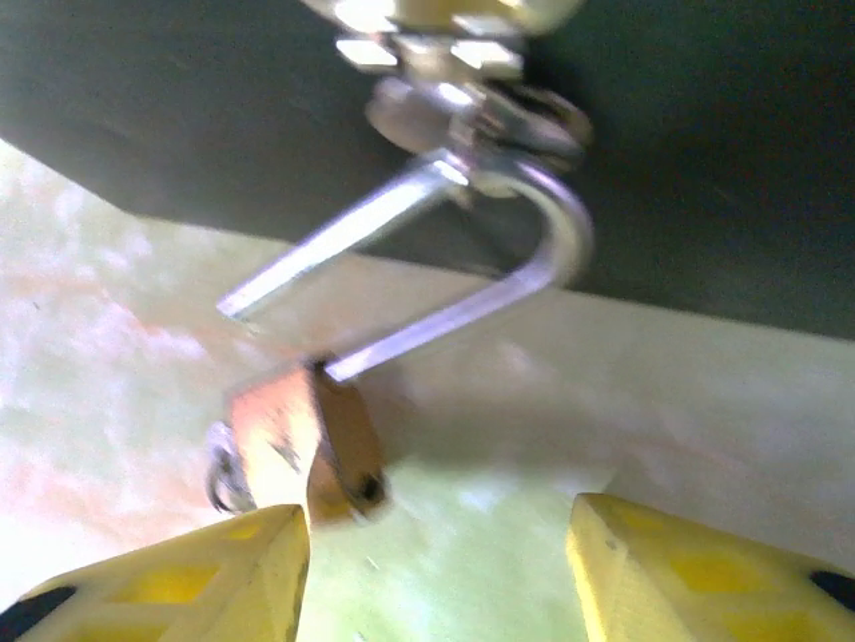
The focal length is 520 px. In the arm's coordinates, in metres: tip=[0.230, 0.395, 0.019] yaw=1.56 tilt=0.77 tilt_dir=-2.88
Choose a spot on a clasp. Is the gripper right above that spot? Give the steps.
Clasp: pixel (453, 106)
Going straight down, the gripper lands at: (452, 522)
Gap right in the picture ≈ 0.015 m
Gap up in the picture ≈ 0.048 m
Picture right, in the arm's axes = (cos(yaw), sin(yaw)) = (cos(1.56), sin(1.56)) = (0.011, 1.000)
Picture up, in the arm's axes = (-sin(yaw), cos(yaw)) = (-1.000, 0.011)
Move = gap right · picture right + gap up · picture up = 0.015 · (0.011, 1.000) + 0.048 · (-1.000, 0.011) = (-0.048, 0.016) m
Goal = tip + move = (0.230, 0.395) + (-0.048, 0.016) = (0.182, 0.411) m
Length of the move = √((-0.048)² + 0.016²) = 0.051 m
Lined up (within 0.02 m)? 0.051 ≥ 0.02, so no
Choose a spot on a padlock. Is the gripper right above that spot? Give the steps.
Padlock: pixel (299, 442)
Going straight down, the gripper lands at: (452, 522)
Gap right in the picture ≈ -0.022 m
Gap up in the picture ≈ 0.015 m
Picture right, in the arm's axes = (cos(yaw), sin(yaw)) = (cos(1.56), sin(1.56)) = (0.011, 1.000)
Picture up, in the arm's axes = (-sin(yaw), cos(yaw)) = (-1.000, 0.011)
Move = gap right · picture right + gap up · picture up = -0.022 · (0.011, 1.000) + 0.015 · (-1.000, 0.011) = (-0.015, -0.022) m
Goal = tip + move = (0.230, 0.395) + (-0.015, -0.022) = (0.215, 0.373) m
Length of the move = √((-0.015)² + (-0.022)²) = 0.027 m
Lined up (within 0.02 m)? 0.027 ≥ 0.02, so no
